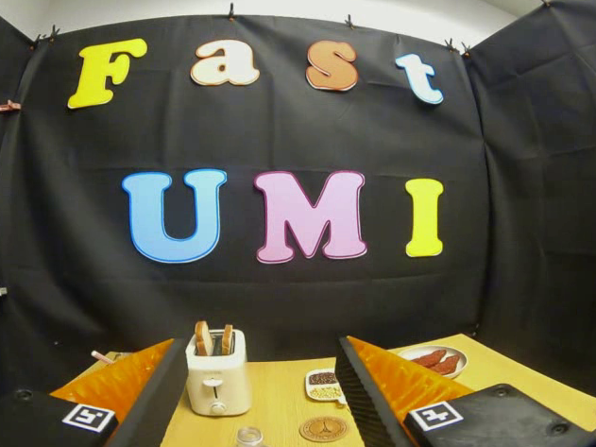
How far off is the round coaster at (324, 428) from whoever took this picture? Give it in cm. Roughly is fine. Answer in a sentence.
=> Relative to the camera, the round coaster at (324, 428) sits at a depth of 45cm.
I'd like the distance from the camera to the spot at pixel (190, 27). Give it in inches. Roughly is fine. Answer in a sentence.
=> The spot at pixel (190, 27) is at a depth of 34in.
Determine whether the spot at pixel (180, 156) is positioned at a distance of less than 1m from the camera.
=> Yes
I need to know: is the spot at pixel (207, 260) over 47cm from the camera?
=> Yes
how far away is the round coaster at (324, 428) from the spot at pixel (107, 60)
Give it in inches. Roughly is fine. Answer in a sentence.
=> Measured point to point, the spot at pixel (107, 60) and the round coaster at (324, 428) are 53in apart.
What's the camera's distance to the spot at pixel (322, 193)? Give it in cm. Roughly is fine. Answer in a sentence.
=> The distance between the lens and the spot at pixel (322, 193) is 93cm.
